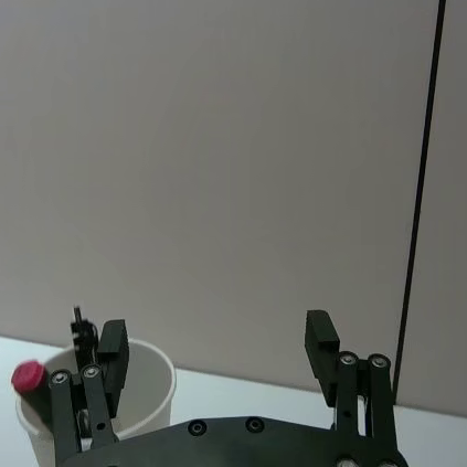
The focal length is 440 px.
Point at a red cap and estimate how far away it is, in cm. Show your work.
Pixel: (27, 378)
Opposite edges: (12, 384), (44, 368)
Size in pixels = √((44 − 12)² + (384 − 368)²) = 36 px
Real size ≈ 1.5 cm
Depth = focal length × real size ÷ size in pixels = 440 × 1.5 ÷ 36 = 18.3 cm
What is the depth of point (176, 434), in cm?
9.9
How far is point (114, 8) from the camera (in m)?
0.34
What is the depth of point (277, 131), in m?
0.33
